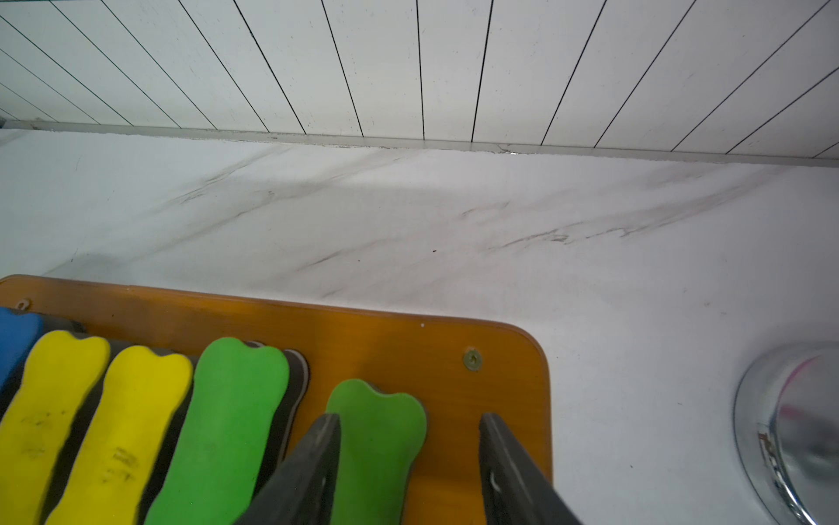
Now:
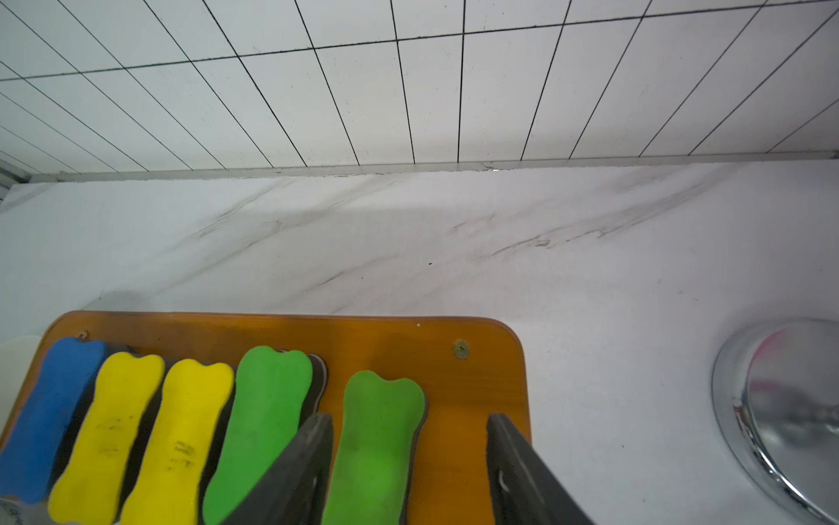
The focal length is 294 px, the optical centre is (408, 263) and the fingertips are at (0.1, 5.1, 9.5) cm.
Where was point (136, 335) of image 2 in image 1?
[87, 309]
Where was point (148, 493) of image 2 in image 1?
[76, 509]
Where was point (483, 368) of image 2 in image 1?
[498, 385]
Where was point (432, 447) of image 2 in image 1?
[429, 475]
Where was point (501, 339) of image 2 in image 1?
[523, 351]
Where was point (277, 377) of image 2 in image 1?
[245, 377]
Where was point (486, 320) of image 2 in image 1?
[504, 325]
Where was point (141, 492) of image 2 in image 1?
[67, 507]
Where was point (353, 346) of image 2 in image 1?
[342, 344]
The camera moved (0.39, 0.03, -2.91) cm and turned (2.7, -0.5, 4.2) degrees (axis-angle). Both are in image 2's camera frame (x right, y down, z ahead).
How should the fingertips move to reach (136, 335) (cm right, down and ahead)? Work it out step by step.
Same point in image 1: (87, 309)
Lens distortion: small
Corrected for the turn = (87, 309) rotated by (-2.7, 0.5, -4.2) degrees = (94, 346)
Disparity in x = 94 - 136 = -42 px
Pixels from centre = 94 - 408 = -314 px
Depth = (focal length * move right - pixels from centre * move ahead) / disparity = (294 * 0.39 - (-314) * (-2.91)) / (-42) = (114.66 - 913.74) / (-42) = -799.08 / (-42) = 19.0 cm
Right of the camera ≈ -17.6 cm
Down from the camera ≈ 4.4 cm
Offset = (right, down, depth) - fingertips = (-17.6, 4.4, 19.0) - (0.1, 5.1, 9.5) = (-17.7, -0.7, 9.5) cm
Between the fingers? no
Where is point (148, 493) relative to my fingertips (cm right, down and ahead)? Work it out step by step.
Same point in image 1: (76, 509)
Lens distortion: small
Corrected for the turn = (76, 509) rotated by (-2.7, 0.5, -4.2) degrees = (87, 556)
Disparity in y = 556 - 493 = 63 px
Pixels from centre = 556 - 263 = 293 px
Depth = (focal length * move down - pixels from centre * move ahead) / disparity = (294 * 0.03 - 293 * (-2.91)) / 63 = (8.82 - (-852.63)) / 63 = 861.45 / 63 = 13.7 cm
Right of the camera ≈ -12.2 cm
Down from the camera ≈ 10.1 cm
Offset = (right, down, depth) - fingertips = (-12.2, 10.1, 13.7) - (0.1, 5.1, 9.5) = (-12.3, 5.0, 4.2) cm
Between the fingers? no
